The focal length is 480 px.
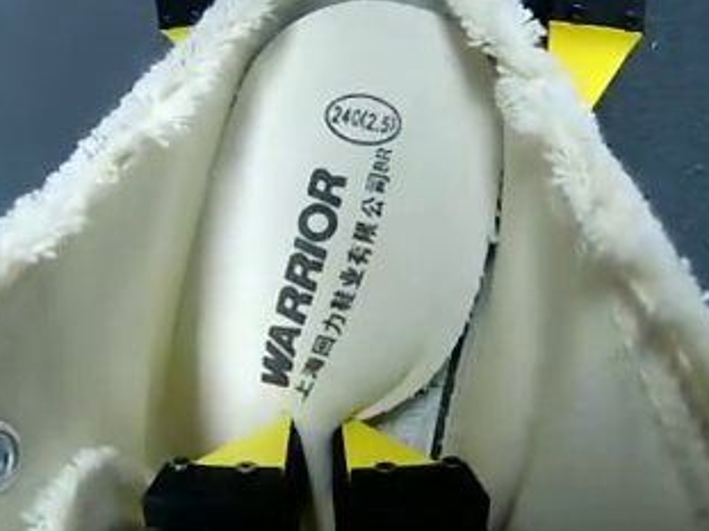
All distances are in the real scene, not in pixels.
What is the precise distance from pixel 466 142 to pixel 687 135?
70 millimetres

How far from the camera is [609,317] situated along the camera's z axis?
2.12 inches

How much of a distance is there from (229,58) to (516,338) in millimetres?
76

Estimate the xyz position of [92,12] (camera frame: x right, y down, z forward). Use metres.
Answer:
(-0.108, -0.105, 0.158)

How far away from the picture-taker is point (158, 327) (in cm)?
9.5

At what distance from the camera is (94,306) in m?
0.072

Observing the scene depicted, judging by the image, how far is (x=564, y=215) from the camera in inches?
2.57

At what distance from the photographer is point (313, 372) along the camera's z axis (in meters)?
0.102

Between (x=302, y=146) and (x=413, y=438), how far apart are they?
68 mm

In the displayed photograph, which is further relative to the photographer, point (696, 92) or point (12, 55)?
point (12, 55)

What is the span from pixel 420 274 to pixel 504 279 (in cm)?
1.8

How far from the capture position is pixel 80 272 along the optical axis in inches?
2.66

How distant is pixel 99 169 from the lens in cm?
7.2

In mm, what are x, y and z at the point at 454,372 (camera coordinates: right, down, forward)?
(21, 23, 100)

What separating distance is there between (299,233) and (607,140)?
8.4 cm

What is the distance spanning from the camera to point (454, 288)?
0.098 m

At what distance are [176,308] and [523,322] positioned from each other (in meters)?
0.071

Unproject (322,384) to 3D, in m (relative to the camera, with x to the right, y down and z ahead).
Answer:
(-0.007, 0.026, 0.102)

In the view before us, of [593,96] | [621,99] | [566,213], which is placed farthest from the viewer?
[621,99]

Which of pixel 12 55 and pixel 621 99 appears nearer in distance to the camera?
pixel 621 99

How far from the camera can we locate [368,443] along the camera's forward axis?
0.298 ft

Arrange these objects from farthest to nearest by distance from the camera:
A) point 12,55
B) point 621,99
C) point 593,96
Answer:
point 12,55, point 621,99, point 593,96
